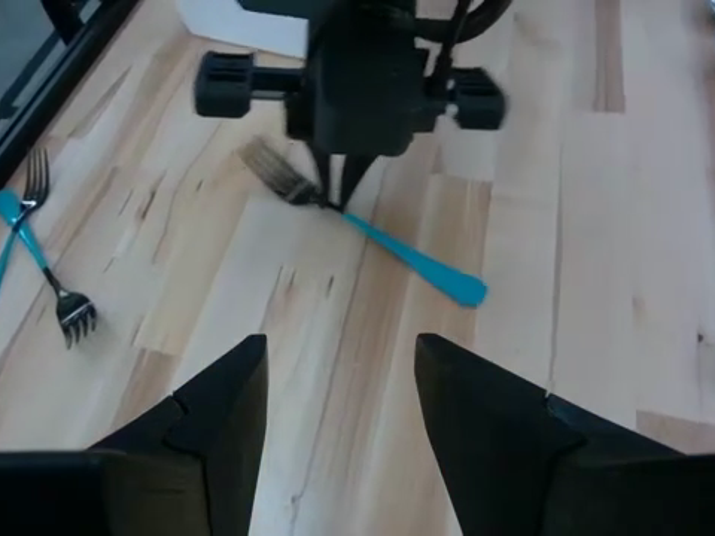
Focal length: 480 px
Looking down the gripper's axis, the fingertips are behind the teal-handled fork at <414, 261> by 211 millimetres.
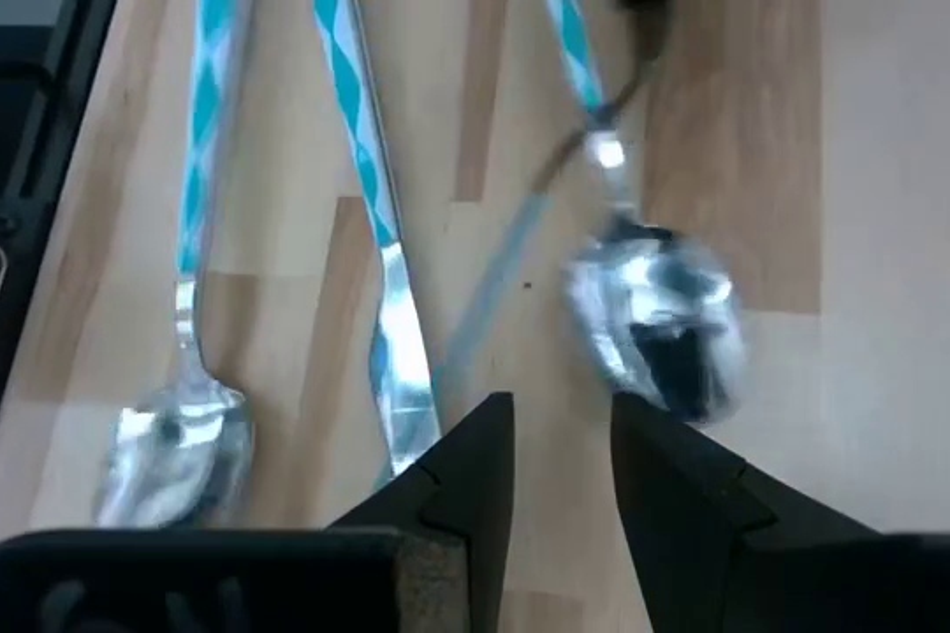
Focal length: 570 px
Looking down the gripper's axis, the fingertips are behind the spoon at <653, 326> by 27 millimetres.
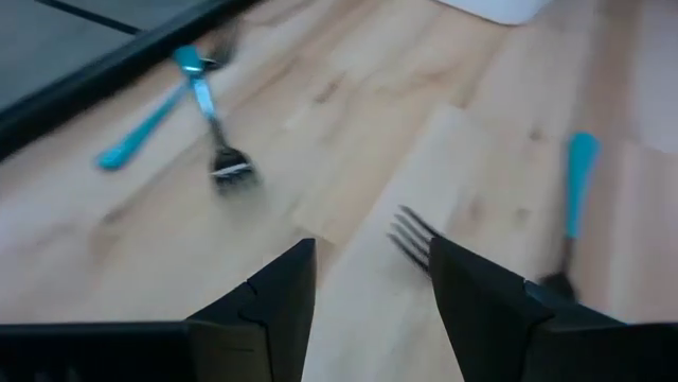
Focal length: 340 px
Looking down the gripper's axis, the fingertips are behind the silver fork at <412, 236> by 79 millimetres.
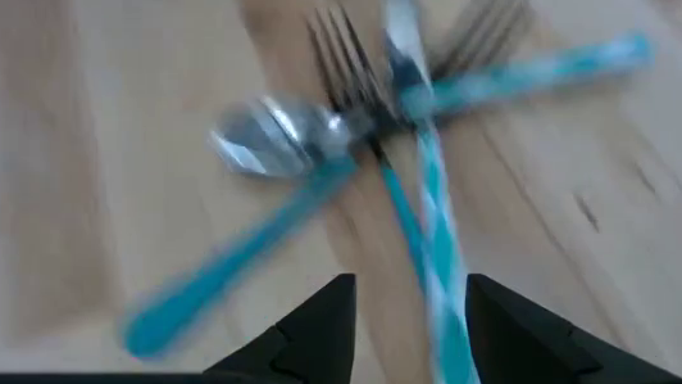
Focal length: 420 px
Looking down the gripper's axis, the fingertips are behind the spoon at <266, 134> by 72 millimetres.
